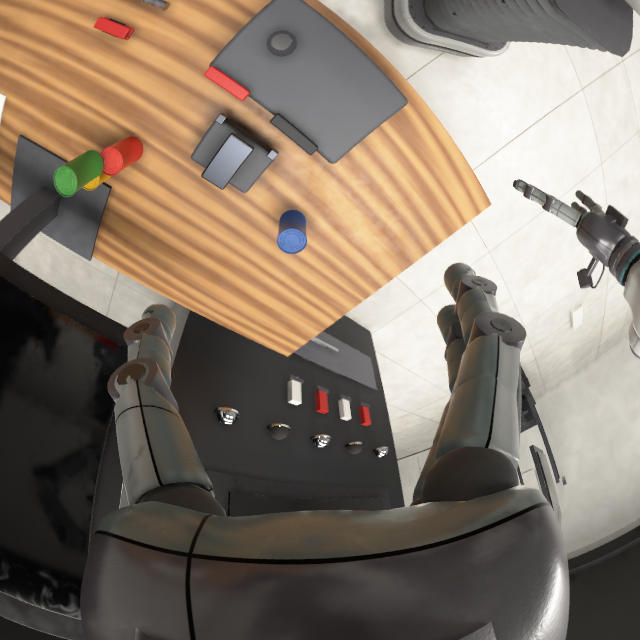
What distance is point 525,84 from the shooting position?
0.757 meters

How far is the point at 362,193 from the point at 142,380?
1.940 ft

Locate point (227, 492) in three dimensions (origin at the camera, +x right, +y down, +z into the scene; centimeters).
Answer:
(-28.7, 53.5, 71.2)

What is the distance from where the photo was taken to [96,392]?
0.324 metres

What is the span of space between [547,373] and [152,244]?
15.828 feet

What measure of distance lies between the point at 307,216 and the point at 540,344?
3301 mm

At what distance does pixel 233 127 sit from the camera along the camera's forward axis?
39.8 centimetres

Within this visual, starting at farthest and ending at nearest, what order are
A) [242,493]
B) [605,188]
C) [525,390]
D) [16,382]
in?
[525,390], [605,188], [242,493], [16,382]

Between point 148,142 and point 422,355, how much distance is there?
8.169ft

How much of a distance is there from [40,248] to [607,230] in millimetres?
2597

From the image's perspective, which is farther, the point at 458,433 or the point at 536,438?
the point at 536,438

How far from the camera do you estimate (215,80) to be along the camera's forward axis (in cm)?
28.2

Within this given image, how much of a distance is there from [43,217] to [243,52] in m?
0.591

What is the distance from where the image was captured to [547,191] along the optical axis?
1212mm

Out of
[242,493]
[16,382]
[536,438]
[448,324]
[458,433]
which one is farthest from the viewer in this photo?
[536,438]

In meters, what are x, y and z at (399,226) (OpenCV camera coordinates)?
(0.193, -0.227, 0.628)

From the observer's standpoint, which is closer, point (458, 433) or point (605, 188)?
point (458, 433)

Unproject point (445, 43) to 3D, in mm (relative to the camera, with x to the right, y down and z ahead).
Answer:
(451, -995, 564)

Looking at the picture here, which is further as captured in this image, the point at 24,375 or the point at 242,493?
the point at 242,493

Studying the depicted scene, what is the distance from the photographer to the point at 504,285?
71.48 inches

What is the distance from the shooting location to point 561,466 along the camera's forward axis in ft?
9.796

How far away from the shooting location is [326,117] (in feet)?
1.176

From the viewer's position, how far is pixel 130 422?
2.26 inches
